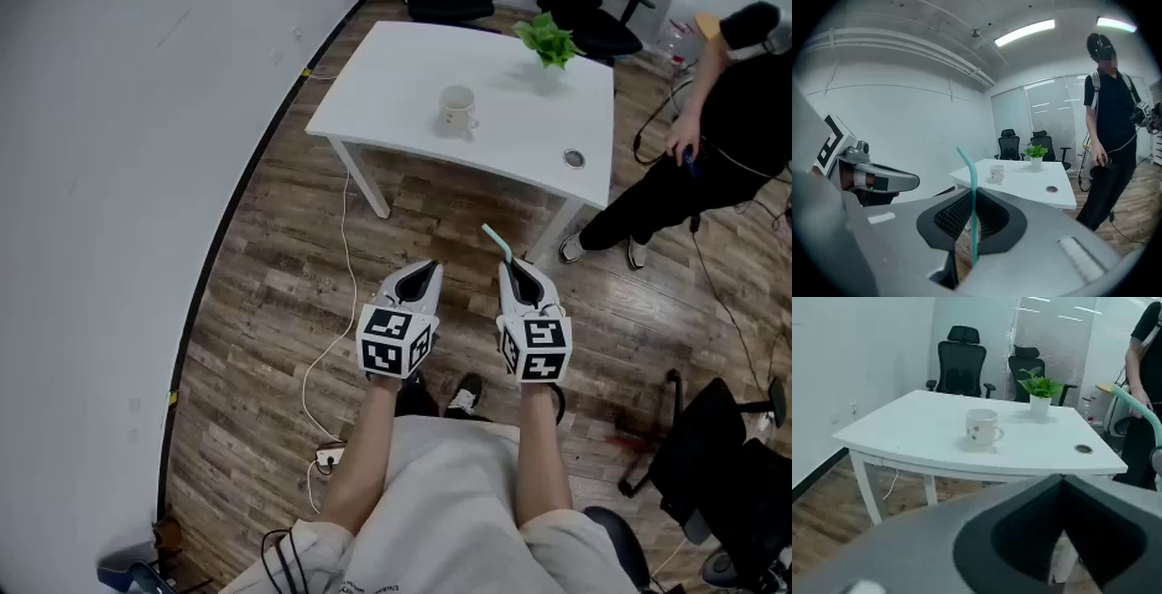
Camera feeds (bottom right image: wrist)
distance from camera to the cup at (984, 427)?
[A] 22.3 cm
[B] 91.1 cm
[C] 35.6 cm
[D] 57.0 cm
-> D
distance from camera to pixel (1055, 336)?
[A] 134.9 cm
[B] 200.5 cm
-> B
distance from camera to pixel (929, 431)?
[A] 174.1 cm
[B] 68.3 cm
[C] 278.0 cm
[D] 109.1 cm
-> B
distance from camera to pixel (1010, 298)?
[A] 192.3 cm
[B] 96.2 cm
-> A
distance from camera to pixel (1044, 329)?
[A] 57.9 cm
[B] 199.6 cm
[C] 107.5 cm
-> B
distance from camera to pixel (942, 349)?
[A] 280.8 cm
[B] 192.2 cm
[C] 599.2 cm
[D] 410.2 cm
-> B
